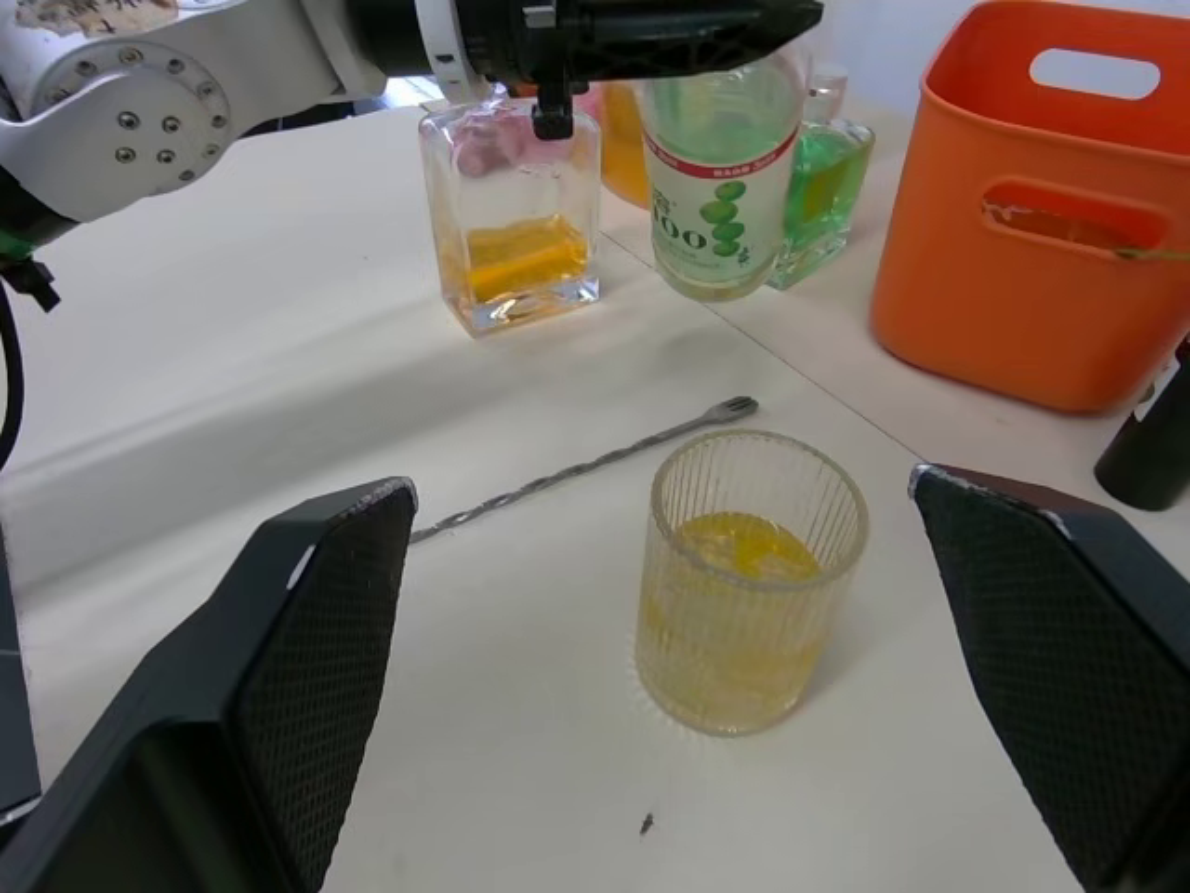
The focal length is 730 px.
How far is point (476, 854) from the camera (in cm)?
23.7
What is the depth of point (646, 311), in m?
0.478
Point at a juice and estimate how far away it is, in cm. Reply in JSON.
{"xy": [729, 652], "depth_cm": 23.3}
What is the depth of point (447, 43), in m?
0.241
